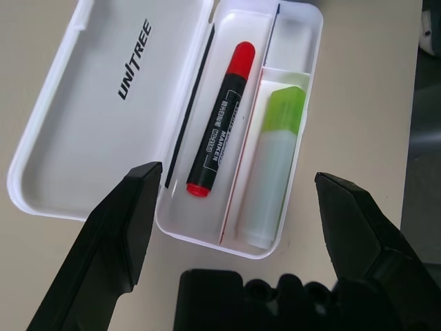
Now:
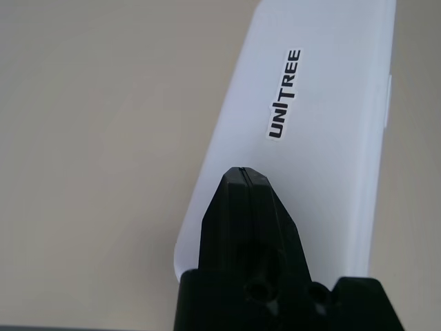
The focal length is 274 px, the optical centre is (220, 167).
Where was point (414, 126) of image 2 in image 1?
[333, 111]
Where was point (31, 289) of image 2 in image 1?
[25, 253]
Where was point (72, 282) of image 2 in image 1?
[60, 245]
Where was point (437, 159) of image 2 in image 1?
[347, 139]
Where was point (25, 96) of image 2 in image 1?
out of view
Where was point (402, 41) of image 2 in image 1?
[332, 34]
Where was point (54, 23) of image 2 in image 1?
out of view
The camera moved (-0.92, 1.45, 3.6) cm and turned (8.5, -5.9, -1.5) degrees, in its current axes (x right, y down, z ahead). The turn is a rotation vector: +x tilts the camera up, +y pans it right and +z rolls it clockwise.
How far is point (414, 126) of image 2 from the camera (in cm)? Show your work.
In image 1: (333, 111)
Lens distortion: small
Corrected for the turn = (333, 111) rotated by (-8.5, 5.9, 1.5) degrees = (366, 154)
Parallax in x = 366 - 414 = -48 px
Pixels from centre = 366 - 220 = 146 px
Depth = (focal length · move right - pixels from centre · move ahead) / parallax = (274 · (-0.92) - 146 · 3.6) / (-48) = (-252.08 - 525.6) / (-48) = -777.68 / (-48) = 16.2 cm
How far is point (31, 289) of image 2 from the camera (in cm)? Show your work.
In image 1: (25, 253)
Lens distortion: small
Corrected for the turn = (25, 253) rotated by (-8.5, 5.9, 1.5) degrees = (53, 288)
Parallax in x = 53 - 31 = 22 px
Pixels from centre = 53 - 220 = -167 px
Depth = (focal length · move right - pixels from centre · move ahead) / parallax = (274 · (-0.92) - (-167) · 3.6) / 22 = (-252.08 - (-601.2)) / 22 = 349.12 / 22 = 15.9 cm
